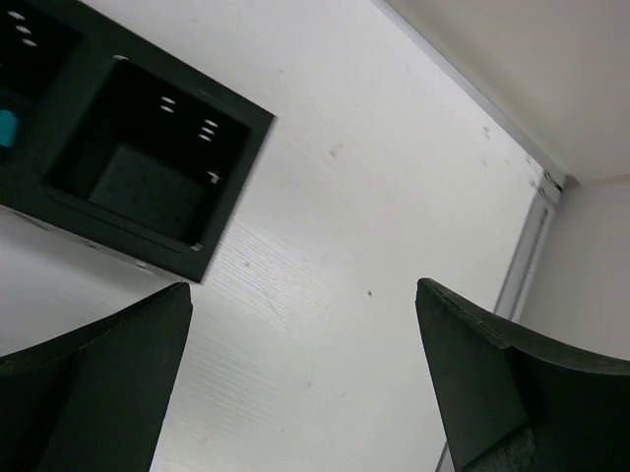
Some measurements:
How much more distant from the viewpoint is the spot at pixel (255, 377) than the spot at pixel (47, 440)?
267 mm.
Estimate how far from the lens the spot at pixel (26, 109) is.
266 mm.
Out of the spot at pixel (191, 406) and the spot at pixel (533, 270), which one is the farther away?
The spot at pixel (533, 270).
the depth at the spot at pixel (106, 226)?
186 mm.
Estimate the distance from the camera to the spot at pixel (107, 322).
102 mm.
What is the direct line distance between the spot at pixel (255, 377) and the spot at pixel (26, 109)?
266 mm.
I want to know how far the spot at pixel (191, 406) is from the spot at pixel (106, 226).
191 mm.
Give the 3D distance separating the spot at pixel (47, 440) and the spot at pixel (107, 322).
36 mm.
